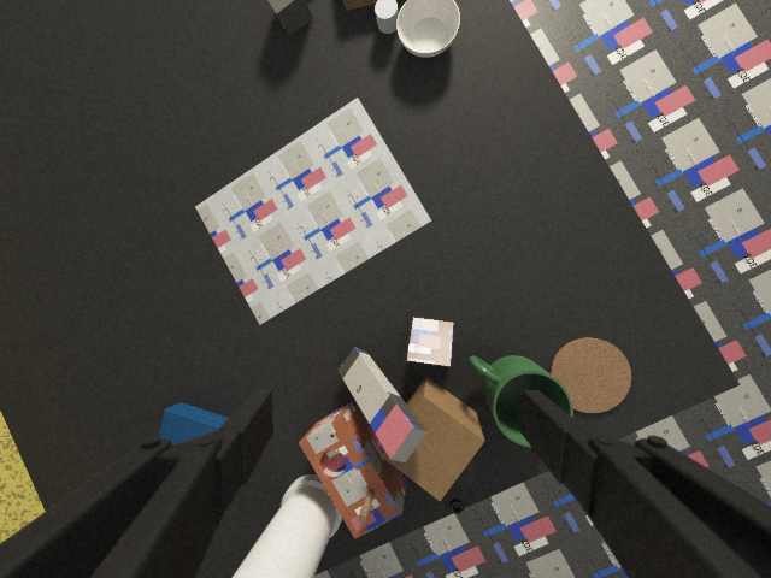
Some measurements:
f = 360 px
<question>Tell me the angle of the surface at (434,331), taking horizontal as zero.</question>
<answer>39 deg.</answer>
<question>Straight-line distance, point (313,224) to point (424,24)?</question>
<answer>32 cm.</answer>
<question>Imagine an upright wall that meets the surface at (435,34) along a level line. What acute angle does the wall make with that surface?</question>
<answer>90 deg.</answer>
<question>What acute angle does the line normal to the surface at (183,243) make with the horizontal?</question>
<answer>90 deg.</answer>
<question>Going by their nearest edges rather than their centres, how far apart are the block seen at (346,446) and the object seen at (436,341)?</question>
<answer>10 cm.</answer>
